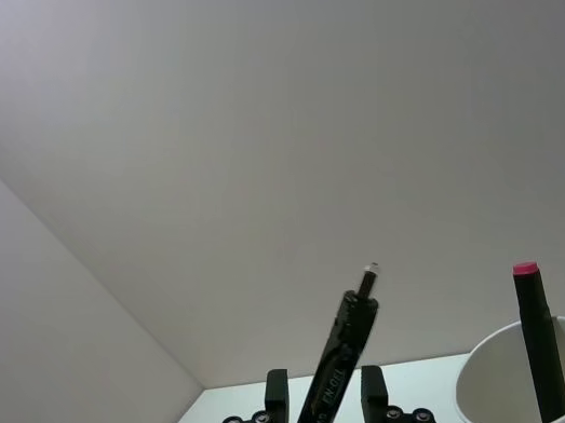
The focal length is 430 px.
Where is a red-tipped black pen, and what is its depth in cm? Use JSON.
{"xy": [535, 313], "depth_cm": 24.9}
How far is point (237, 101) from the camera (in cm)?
40.2
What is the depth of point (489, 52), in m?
0.279
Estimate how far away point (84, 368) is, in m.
0.746
